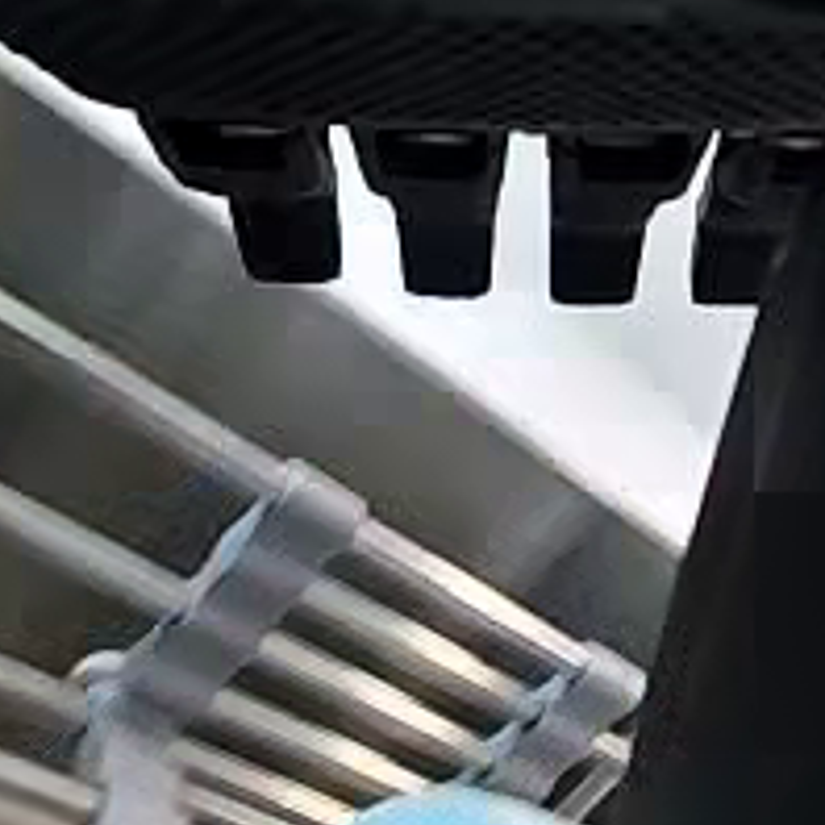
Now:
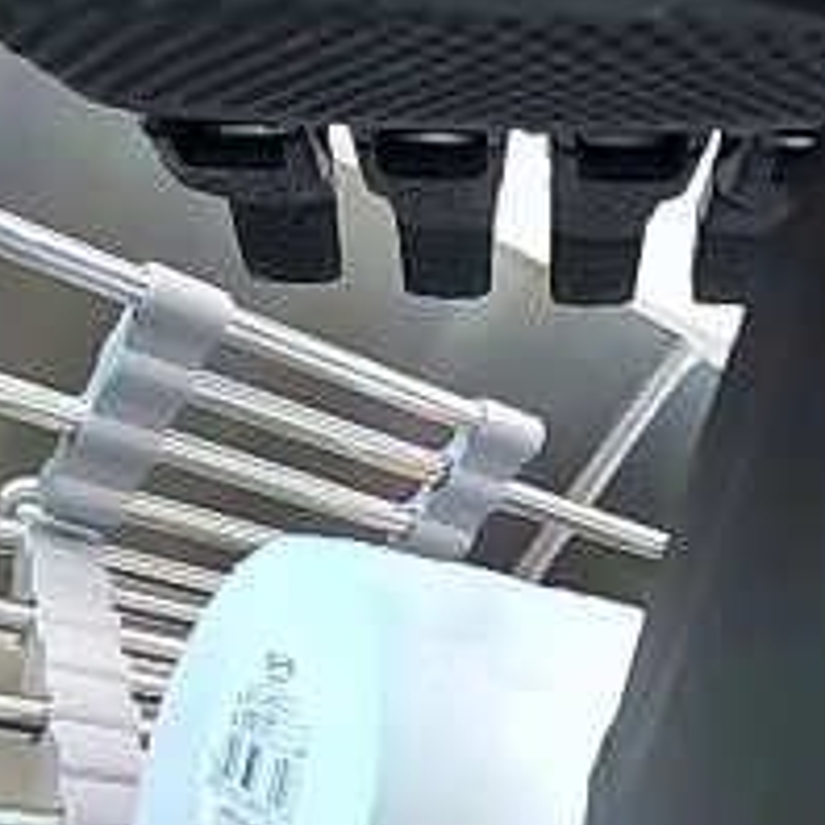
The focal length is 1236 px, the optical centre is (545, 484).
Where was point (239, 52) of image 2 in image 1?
on the gripper
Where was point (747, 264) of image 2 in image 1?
on the gripper
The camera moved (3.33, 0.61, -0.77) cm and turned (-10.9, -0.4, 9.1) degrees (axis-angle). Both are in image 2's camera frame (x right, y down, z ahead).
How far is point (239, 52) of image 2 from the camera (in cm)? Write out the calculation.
In image 1: it moves with the camera, so can't triangulate
Estimated depth: about 7.5 cm
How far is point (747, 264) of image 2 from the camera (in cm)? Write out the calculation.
In image 1: it moves with the camera, so can't triangulate
Estimated depth: about 12.8 cm
